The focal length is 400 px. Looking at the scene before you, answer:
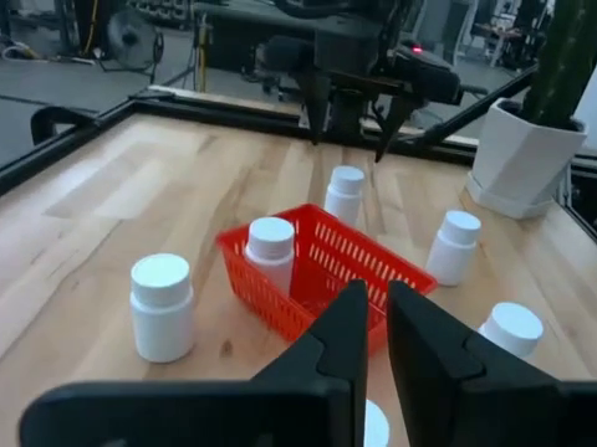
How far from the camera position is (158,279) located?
0.264 meters

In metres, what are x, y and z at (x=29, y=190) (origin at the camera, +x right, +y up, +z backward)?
(-0.293, 0.036, -0.472)

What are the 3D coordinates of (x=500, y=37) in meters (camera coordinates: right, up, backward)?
(2.429, 2.243, -4.602)

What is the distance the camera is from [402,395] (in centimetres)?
8.4

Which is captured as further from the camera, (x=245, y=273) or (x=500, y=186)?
(x=500, y=186)

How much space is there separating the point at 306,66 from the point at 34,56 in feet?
14.734

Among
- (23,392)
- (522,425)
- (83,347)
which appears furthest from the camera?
(83,347)

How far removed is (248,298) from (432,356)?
286 millimetres

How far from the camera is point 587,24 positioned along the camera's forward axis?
45.1 cm

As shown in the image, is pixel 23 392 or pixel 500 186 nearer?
pixel 23 392

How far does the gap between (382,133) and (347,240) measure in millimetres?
115

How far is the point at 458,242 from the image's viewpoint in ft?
1.235

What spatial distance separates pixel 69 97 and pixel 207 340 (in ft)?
11.755

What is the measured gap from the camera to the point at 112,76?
390.7 cm

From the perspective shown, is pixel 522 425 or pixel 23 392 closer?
pixel 522 425

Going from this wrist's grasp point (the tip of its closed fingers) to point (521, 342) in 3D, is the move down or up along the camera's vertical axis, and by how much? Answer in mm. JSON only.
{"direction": "down", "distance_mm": 59}

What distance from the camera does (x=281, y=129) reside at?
719 mm

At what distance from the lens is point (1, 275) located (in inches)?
14.01

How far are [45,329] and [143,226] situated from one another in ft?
0.484

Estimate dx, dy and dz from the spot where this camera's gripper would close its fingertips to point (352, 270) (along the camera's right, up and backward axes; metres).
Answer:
(0.029, -0.024, -0.266)

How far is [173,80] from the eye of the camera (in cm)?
386.4

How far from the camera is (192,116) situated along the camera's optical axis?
0.723m

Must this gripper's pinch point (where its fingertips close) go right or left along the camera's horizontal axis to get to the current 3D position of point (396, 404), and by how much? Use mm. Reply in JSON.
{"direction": "right", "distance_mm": 48}

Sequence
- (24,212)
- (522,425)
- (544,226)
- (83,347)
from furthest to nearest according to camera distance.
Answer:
(544,226)
(24,212)
(83,347)
(522,425)

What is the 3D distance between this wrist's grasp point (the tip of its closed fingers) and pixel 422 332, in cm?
3.6

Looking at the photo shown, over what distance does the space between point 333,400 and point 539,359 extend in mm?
372

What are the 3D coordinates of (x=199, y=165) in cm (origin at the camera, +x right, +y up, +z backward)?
(-13.5, 8.0, -57.6)
